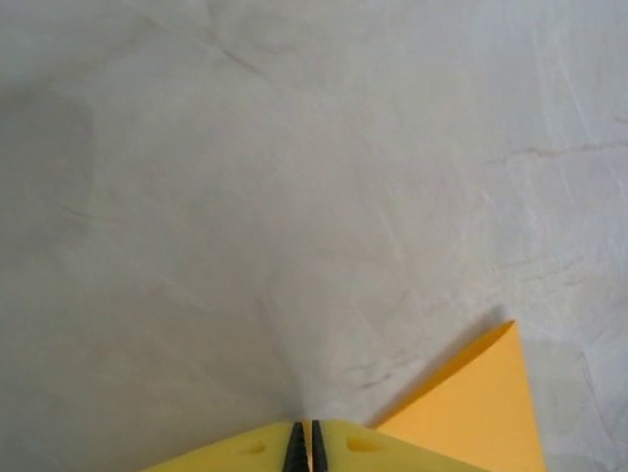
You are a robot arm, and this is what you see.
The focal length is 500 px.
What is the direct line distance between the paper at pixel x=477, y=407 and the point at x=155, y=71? 10.3 cm
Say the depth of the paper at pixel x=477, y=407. 12.0 cm
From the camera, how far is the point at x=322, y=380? 9.3 cm
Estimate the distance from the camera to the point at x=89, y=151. 6.6 cm
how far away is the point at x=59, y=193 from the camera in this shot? 6.5 cm
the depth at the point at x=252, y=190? 8.0 cm
